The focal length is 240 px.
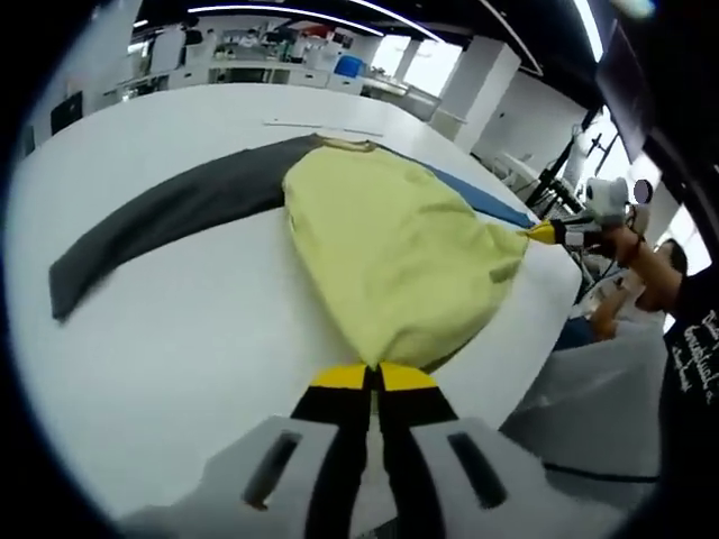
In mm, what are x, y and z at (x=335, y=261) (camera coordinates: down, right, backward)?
(-3, -27, -182)

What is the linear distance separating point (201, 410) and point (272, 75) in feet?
10.65

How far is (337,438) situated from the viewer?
5.5cm

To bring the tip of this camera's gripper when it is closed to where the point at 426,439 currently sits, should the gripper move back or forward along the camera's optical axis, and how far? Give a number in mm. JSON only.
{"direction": "back", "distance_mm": 70}

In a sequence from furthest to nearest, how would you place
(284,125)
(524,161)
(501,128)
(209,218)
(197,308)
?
(501,128) > (524,161) > (284,125) > (209,218) > (197,308)

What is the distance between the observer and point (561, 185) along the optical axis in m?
0.60

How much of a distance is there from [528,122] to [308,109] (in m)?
5.16

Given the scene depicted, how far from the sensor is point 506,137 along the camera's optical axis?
3939 mm

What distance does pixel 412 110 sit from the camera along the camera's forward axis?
7.587 feet

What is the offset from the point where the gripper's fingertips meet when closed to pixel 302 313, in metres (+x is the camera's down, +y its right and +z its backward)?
(-0.014, -0.047, -0.044)

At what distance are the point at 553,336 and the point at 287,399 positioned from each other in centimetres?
34.7

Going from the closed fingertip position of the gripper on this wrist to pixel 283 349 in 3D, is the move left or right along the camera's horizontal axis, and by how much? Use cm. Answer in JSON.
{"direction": "left", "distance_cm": 5.6}

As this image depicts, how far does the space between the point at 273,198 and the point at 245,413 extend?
0.694 ft

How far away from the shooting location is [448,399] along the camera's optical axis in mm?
159

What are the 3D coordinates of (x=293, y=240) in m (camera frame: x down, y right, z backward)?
(-0.022, -0.071, -0.211)

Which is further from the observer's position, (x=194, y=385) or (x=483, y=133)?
(x=483, y=133)

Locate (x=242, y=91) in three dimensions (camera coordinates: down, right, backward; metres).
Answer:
(-0.577, -0.428, -0.545)

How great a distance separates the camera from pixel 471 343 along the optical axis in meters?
0.20

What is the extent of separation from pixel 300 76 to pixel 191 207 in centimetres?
232.9

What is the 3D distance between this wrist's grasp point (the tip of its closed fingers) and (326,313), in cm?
6.1

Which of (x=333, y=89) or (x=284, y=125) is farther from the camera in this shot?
(x=333, y=89)

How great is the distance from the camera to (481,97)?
3.16 m

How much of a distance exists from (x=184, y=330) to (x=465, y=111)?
4.75 metres

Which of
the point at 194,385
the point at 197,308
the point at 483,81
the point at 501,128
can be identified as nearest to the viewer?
the point at 194,385

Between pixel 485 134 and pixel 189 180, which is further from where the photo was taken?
pixel 485 134

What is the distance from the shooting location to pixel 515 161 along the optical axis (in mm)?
1874

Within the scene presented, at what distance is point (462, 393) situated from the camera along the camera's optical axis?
165 mm
